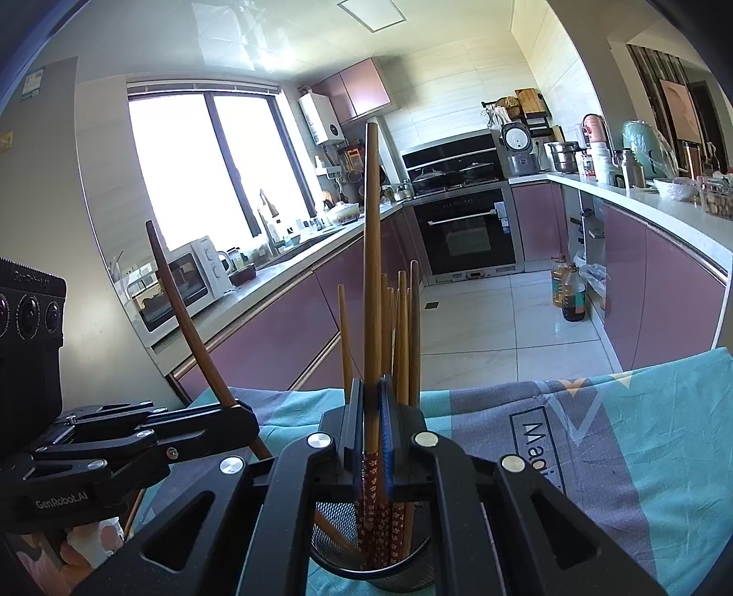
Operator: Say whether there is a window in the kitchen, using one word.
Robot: Yes
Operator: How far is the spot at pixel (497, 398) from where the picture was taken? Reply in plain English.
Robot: Looks like 28 cm.
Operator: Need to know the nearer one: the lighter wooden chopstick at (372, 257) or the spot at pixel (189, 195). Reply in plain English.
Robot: Pretty sure it's the lighter wooden chopstick at (372, 257).
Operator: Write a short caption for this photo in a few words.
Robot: Gripper handling chopsticks in a kitchen
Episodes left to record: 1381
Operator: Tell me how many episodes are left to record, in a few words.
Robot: 1381 episodes
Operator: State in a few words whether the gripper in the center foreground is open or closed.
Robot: Closed on a chopstick
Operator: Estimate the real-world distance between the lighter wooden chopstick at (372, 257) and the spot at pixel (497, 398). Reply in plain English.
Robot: Approximately 23 cm.
